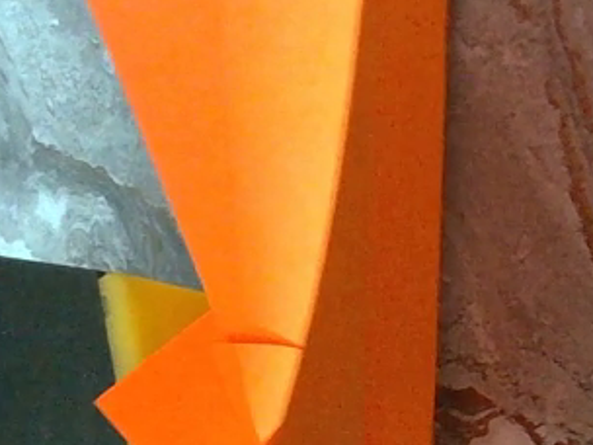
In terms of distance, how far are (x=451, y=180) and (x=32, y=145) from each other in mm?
232

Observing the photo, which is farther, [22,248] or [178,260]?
[22,248]

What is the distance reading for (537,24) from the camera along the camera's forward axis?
0.111 metres

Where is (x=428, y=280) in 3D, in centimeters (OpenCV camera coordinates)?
(2.0, 0.9, 11.4)

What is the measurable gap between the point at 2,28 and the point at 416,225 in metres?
0.280

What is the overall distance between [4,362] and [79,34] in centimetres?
16.0

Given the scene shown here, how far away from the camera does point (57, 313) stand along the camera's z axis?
0.435 ft

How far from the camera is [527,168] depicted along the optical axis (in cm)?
11.4

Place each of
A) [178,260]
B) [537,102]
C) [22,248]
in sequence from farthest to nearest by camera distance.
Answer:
[22,248], [178,260], [537,102]

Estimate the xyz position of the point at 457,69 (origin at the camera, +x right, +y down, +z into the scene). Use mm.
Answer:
(26, -25, 125)

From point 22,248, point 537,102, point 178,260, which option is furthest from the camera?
point 22,248

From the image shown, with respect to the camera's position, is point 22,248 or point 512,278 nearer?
point 512,278

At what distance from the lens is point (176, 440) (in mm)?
124

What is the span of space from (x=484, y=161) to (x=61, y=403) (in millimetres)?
81

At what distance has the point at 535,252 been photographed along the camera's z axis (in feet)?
0.369

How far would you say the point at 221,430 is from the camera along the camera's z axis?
12.5 cm

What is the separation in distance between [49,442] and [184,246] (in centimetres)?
8.8

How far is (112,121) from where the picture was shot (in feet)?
0.804

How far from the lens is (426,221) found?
0.371 ft

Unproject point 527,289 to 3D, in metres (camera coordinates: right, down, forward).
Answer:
(0.035, 0.010, 0.114)

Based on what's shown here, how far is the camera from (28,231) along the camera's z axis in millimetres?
328
